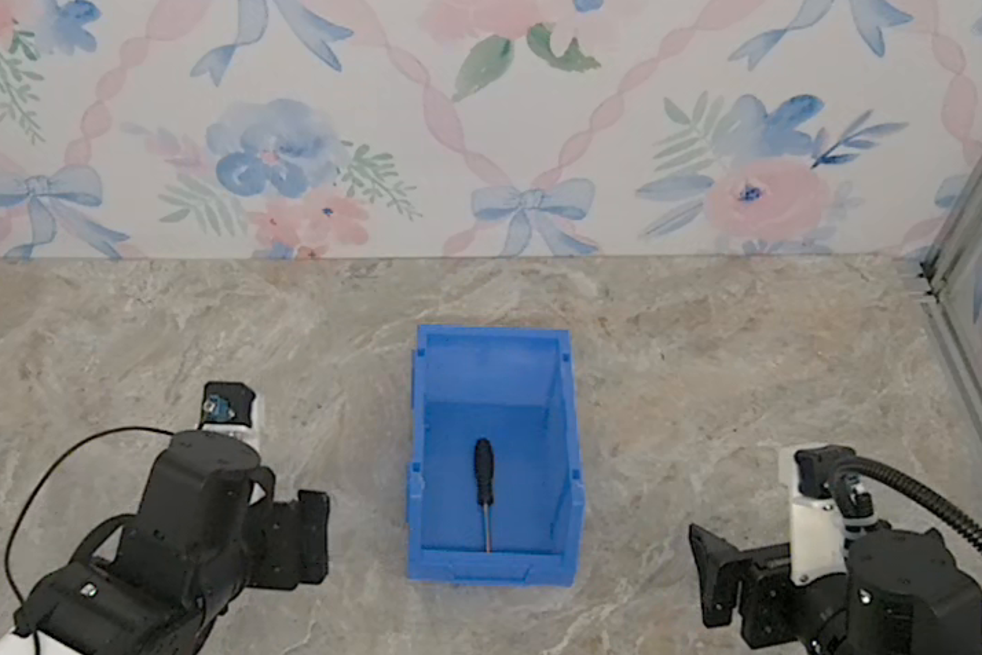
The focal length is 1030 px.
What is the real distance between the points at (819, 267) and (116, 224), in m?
0.84
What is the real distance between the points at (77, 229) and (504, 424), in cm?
56.2
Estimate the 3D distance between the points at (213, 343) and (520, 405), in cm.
35.2
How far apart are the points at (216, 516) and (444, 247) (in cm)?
69.7
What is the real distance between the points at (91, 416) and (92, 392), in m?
0.04
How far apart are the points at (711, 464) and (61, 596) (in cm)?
70.4
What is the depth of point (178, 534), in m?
0.60
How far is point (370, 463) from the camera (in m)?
1.06
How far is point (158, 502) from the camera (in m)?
0.60
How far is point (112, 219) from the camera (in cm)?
121.2
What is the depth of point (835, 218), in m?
1.21
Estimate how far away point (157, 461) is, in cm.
59.9
